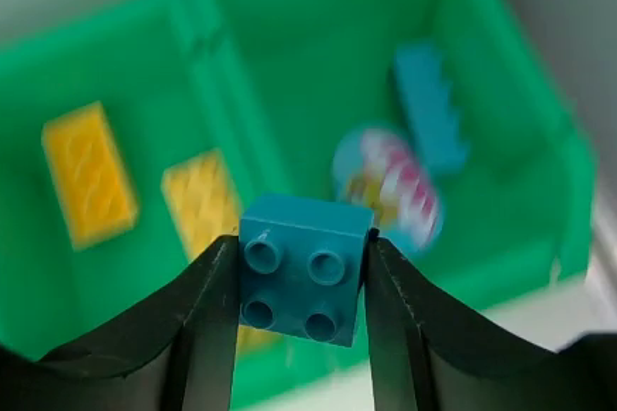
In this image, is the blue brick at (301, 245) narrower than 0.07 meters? yes
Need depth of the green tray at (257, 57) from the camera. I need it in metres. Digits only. 0.303
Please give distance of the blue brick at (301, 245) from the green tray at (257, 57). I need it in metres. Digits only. 0.191
